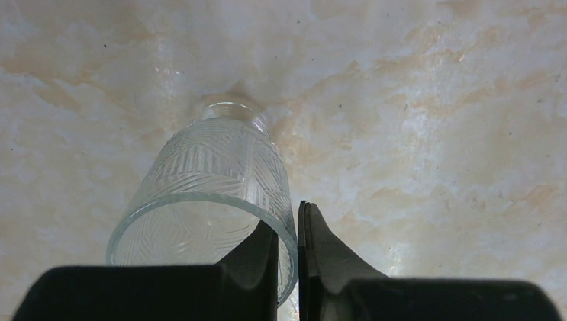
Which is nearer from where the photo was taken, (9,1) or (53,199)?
(9,1)

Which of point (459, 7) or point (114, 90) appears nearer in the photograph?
point (459, 7)

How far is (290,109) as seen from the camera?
21.4cm

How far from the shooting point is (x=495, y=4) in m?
0.184

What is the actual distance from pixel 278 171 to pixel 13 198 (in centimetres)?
22.7

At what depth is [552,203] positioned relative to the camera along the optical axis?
0.239 m

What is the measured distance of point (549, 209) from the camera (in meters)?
0.241

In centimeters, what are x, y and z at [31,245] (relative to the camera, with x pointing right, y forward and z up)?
(-20.5, 27.0, -6.9)

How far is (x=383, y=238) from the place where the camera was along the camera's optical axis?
257 millimetres

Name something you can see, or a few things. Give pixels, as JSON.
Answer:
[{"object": "clear patterned glass", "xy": [201, 191]}]

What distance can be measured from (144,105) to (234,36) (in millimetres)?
74

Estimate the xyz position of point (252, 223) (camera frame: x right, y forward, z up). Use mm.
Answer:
(-16, 172, -33)

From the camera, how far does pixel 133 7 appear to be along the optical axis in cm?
19.1

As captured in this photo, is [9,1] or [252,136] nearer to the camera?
[252,136]

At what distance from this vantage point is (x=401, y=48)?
7.70 inches

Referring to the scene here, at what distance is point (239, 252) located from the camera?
0.092m

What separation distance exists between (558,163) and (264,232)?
0.233 m

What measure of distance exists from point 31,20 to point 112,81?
5.2cm
